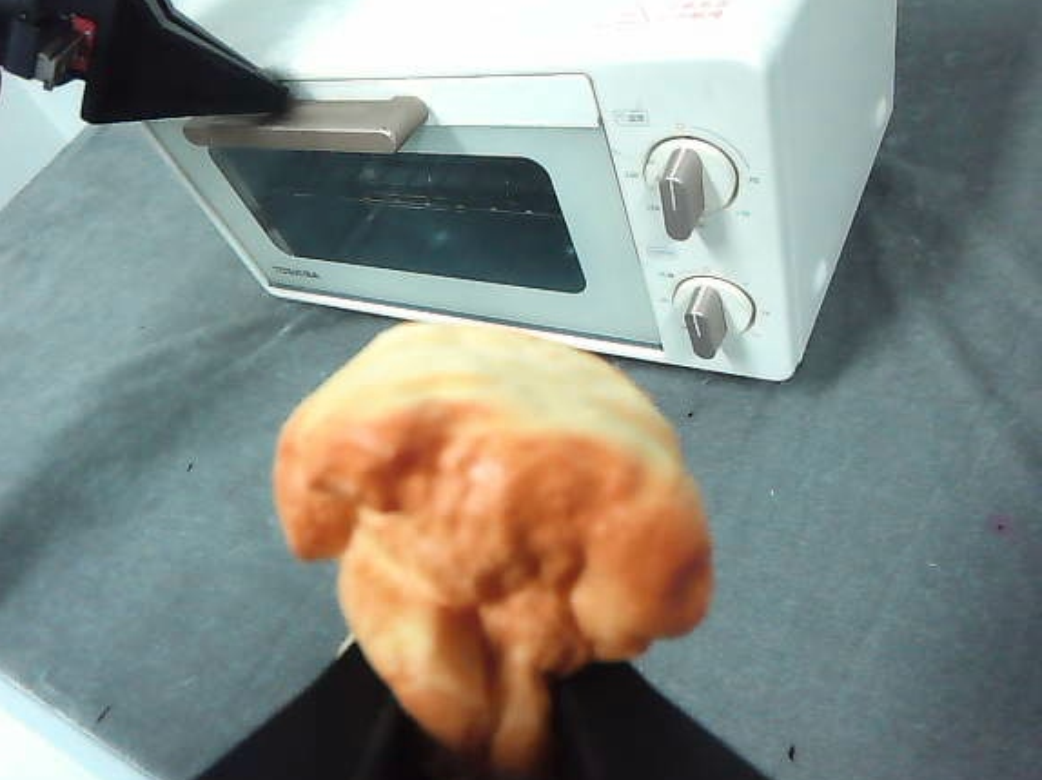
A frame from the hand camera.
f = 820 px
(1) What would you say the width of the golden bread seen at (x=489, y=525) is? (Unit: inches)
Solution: Looks like 1.7 in.
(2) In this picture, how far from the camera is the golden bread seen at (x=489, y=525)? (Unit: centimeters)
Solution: Roughly 7.9 cm from the viewpoint.
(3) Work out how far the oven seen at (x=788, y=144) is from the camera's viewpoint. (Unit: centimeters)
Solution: 30.5 cm from the camera.
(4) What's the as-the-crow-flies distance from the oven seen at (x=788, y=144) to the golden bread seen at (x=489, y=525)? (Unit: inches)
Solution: It comes to 10.8 in.
